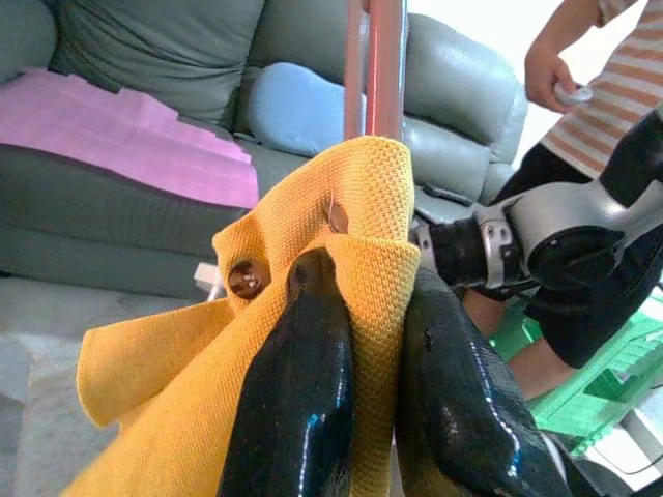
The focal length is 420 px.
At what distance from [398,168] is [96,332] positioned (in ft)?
0.391

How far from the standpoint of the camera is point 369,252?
0.073 meters

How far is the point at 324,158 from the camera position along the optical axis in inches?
3.83

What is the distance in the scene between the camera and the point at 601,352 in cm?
103.5

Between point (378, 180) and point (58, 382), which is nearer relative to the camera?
point (378, 180)

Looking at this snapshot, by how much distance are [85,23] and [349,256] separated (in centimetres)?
133.9

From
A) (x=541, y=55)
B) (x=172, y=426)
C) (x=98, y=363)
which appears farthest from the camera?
(x=541, y=55)

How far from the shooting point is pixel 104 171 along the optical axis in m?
0.855

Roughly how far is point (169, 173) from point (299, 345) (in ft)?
3.145

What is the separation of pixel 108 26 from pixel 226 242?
125.9 centimetres

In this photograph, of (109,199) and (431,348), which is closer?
(431,348)

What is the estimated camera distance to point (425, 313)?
0.069 metres

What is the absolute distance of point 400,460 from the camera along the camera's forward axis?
6.6cm

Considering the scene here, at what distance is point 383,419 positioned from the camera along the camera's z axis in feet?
0.233

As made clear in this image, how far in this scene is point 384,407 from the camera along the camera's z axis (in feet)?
0.232

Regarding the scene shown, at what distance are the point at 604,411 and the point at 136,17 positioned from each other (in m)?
1.672

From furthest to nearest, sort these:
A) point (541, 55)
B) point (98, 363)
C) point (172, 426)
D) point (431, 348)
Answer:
point (541, 55) > point (98, 363) > point (172, 426) > point (431, 348)

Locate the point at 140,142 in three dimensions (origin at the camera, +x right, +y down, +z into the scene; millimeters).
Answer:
(-452, -246, 972)

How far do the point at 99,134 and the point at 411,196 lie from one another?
1.025 metres

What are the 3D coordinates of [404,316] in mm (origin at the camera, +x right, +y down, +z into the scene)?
(12, 12, 73)

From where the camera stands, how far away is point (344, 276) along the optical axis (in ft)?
0.245

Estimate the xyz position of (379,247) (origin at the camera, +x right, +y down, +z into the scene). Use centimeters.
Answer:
(0.8, 0.0, 7.3)
